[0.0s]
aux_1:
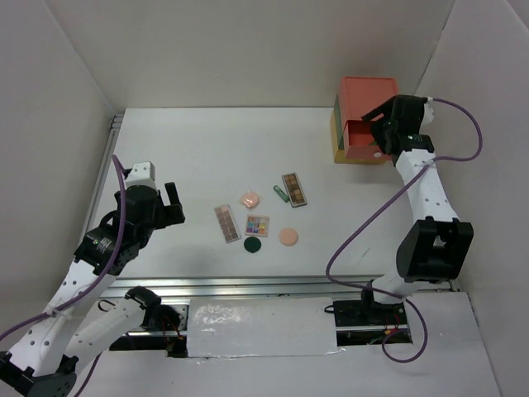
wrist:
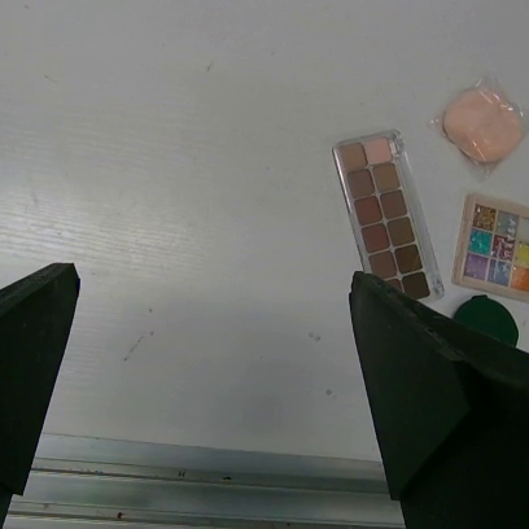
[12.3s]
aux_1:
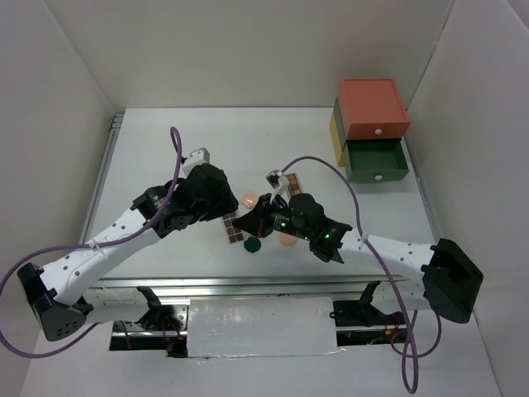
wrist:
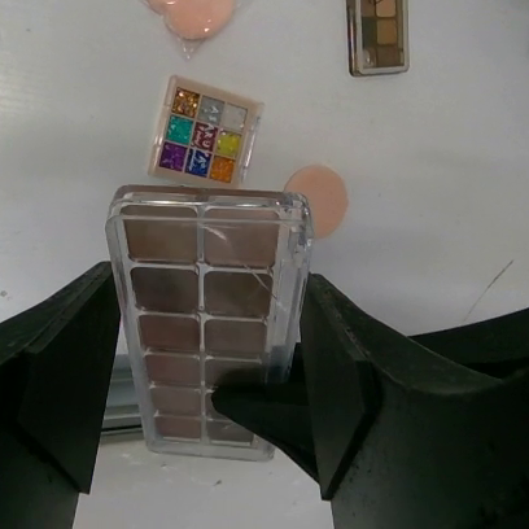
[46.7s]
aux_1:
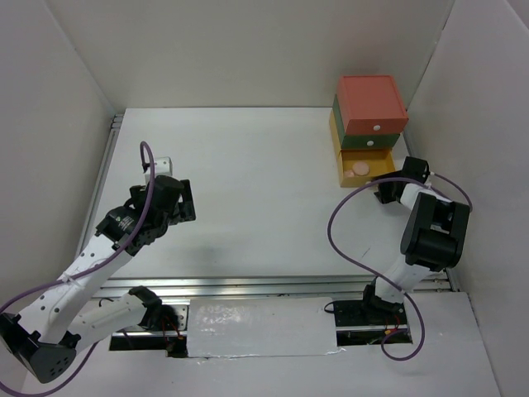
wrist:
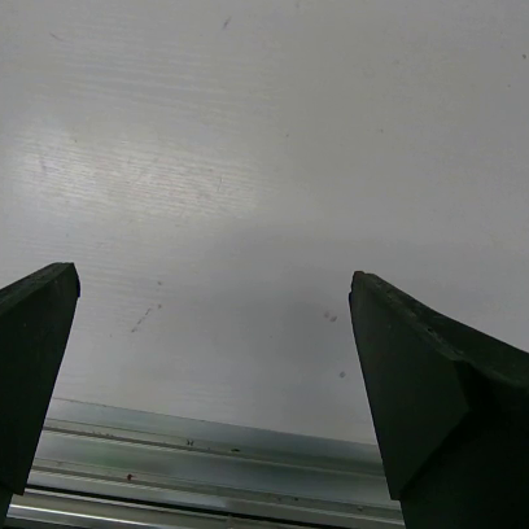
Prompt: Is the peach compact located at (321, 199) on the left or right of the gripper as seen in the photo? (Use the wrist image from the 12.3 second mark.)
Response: right

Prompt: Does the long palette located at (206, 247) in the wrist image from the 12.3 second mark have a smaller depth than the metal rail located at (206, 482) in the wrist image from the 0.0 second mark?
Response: yes

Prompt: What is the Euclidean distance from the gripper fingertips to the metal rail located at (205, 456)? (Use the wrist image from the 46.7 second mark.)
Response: 25.7 centimeters

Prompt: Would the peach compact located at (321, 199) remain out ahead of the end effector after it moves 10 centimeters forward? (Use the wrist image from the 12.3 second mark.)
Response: yes

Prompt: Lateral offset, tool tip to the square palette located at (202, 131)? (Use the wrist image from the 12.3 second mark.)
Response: left: 1.6 centimeters

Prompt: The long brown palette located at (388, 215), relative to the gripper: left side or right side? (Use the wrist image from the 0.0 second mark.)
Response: right

